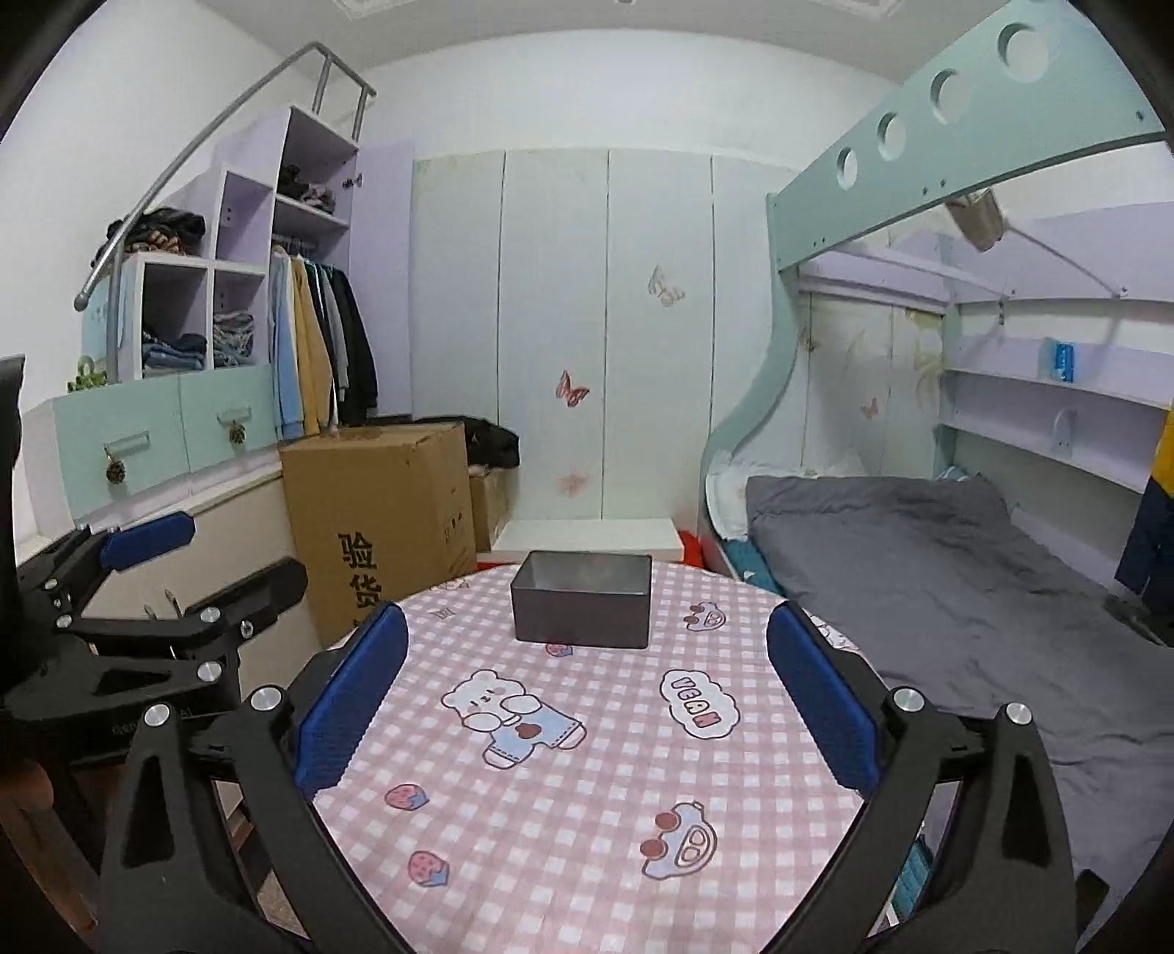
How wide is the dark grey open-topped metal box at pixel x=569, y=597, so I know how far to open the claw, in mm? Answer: approx. 139 millimeters
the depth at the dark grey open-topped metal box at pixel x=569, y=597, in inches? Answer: approx. 17.3 inches
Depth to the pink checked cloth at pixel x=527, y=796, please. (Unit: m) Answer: approx. 0.261 meters
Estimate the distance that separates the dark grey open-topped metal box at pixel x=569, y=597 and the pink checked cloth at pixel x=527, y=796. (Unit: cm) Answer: approx. 20.9 centimeters
